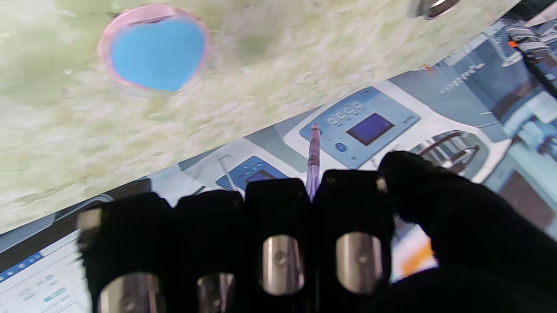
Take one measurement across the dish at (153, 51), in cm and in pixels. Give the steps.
Real size ≈ 8.8 cm
Opposite edges: (103, 31), (204, 62)
Size in pixels = √((204 - 103)² + (62 - 31)²) = 106 px
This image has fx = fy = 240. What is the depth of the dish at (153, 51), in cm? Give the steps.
Distance from the camera = focal length × real size / size in pixels = 240 × 8.8 / 106 = 19.9 cm
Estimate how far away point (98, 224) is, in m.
0.06
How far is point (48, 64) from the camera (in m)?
0.16
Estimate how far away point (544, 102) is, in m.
0.92
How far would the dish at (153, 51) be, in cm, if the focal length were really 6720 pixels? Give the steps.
Distance from the camera = focal length × real size / size in pixels = 6720 × 8.8 / 106 = 557.9 cm
